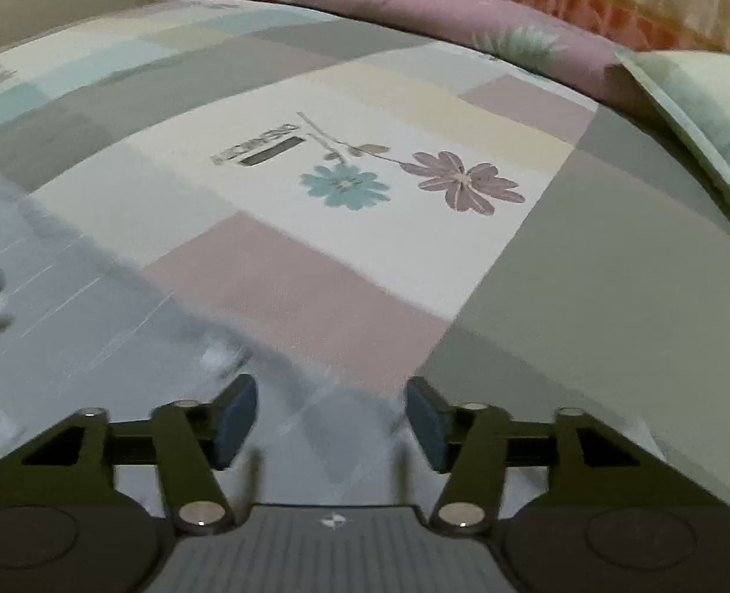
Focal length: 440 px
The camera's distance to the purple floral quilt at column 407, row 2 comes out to thirty-one inches.
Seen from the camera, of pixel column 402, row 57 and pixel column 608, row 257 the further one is pixel column 402, row 57.
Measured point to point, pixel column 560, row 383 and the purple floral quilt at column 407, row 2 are thirty-four inches apart.
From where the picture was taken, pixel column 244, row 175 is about fourteen inches away.
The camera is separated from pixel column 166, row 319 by nine inches.
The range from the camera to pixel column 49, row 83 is nineteen inches.
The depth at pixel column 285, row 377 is eight inches.
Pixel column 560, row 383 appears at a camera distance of nine inches.
